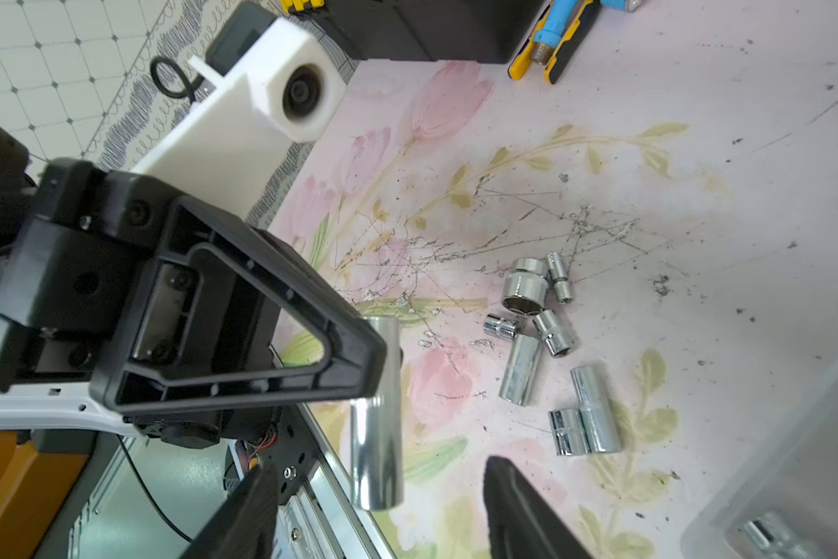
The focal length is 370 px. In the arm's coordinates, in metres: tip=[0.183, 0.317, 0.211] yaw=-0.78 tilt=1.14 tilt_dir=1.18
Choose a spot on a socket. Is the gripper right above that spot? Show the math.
Socket: at (374, 449)
Where the gripper would land: (383, 480)
Error right in the image ≈ -0.001 m
Error up in the image ≈ 0.006 m
Image right, in the arm's axes = (cos(yaw), sin(yaw)) = (cos(-0.78), sin(-0.78)) = (0.711, -0.703)
Image up, in the arm's axes = (-sin(yaw), cos(yaw)) = (0.703, 0.711)
Move = error right × image right + error up × image up = -0.001 × (0.711, -0.703) + 0.006 × (0.703, 0.711) = (0.004, 0.005) m
New position = tip + move = (0.183, 0.317) + (0.004, 0.005) = (0.187, 0.322) m
Length of the move = √(0.004² + 0.005²) = 0.006 m
Lined up (within 0.02 m)? 0.006 < 0.02, so yes
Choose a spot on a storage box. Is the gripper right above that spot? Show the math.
Storage box: at (788, 461)
Where the gripper would land: (383, 480)
Error right in the image ≈ 0.098 m
Error up in the image ≈ 0.014 m
Image right, in the arm's axes = (cos(yaw), sin(yaw)) = (cos(-0.78), sin(-0.78)) = (0.711, -0.703)
Image up, in the arm's axes = (-sin(yaw), cos(yaw)) = (0.703, 0.711)
Move = error right × image right + error up × image up = 0.098 × (0.711, -0.703) + 0.014 × (0.703, 0.711) = (0.080, -0.059) m
New position = tip + move = (0.183, 0.317) + (0.080, -0.059) = (0.263, 0.258) m
Length of the move = √(0.080² + (-0.059)²) = 0.099 m
Lined up (within 0.02 m)? 0.099 ≥ 0.02, so no
